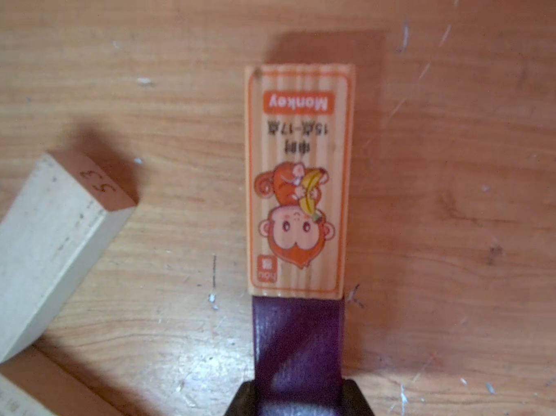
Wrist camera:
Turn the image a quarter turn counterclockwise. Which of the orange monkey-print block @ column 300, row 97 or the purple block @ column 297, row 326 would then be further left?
the orange monkey-print block

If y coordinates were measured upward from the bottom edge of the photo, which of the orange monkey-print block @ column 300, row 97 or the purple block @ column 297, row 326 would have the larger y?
the orange monkey-print block

